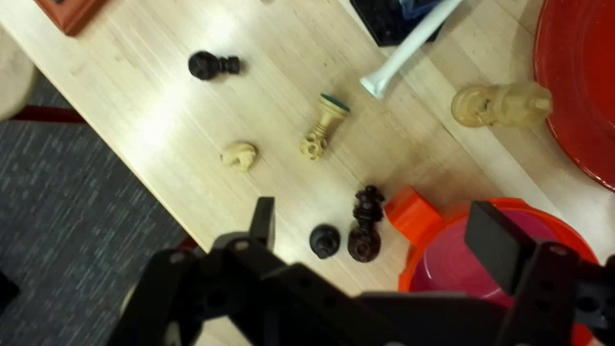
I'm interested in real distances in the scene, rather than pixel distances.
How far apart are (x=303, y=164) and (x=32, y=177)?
5.322ft

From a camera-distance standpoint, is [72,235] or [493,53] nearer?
[493,53]

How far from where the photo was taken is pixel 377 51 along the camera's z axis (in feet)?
1.032

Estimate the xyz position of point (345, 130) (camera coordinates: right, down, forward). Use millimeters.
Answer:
(35, -40, 331)

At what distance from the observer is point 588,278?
109 millimetres

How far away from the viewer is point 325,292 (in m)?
0.086

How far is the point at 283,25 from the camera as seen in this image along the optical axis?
32.0cm

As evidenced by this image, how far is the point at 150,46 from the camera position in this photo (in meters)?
0.339

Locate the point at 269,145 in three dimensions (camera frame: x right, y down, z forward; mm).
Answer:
(-38, -27, 343)

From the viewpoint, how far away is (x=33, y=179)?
58.40 inches

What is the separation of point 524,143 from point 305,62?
210mm

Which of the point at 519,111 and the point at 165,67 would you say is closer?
the point at 519,111

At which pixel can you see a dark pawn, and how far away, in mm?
[324,240], 338 mm

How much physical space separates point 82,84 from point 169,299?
350 millimetres

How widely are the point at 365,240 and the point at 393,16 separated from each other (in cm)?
19.9

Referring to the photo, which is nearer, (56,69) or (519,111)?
(519,111)

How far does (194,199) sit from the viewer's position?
36.3 cm

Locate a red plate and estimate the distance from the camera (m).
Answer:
[572, 91], 0.295 m

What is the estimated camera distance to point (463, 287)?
33.2cm
